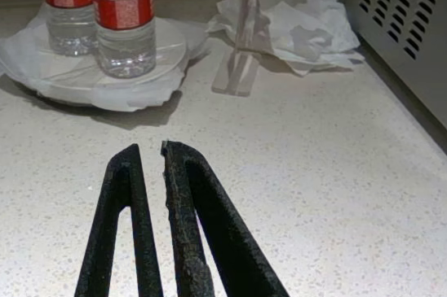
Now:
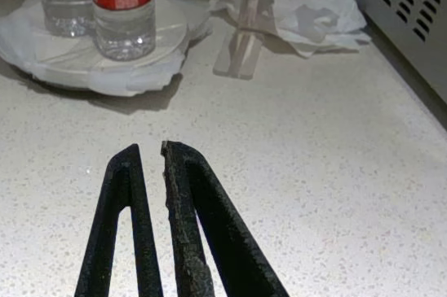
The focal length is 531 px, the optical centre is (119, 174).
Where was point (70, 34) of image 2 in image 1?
[73, 53]
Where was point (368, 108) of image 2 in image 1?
[361, 123]
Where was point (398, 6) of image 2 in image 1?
[389, 27]
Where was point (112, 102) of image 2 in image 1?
[114, 117]
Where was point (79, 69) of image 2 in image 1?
[82, 86]
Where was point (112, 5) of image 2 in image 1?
[114, 24]
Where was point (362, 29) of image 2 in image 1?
[356, 49]
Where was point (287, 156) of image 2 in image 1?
[283, 169]
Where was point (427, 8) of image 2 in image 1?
[417, 28]
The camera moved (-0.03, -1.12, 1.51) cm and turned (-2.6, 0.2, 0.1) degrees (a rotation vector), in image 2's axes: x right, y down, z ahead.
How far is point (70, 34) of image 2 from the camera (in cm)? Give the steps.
Match in image 1: (73, 53)
Lens distortion: small
Corrected for the turn = (73, 53) rotated by (2.6, -0.2, -0.1) degrees = (70, 27)
Disparity in y = 27 - 34 = -7 px, too small to triangulate
Depth ~ 58.4 cm
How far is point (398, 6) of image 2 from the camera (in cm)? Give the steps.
Match in image 1: (389, 27)
Lens distortion: small
Corrected for the turn = (389, 27) rotated by (2.6, -0.2, -0.1) degrees = (390, 1)
Disparity in x = 390 - 398 = -8 px, too small to triangulate
Depth ~ 54.7 cm
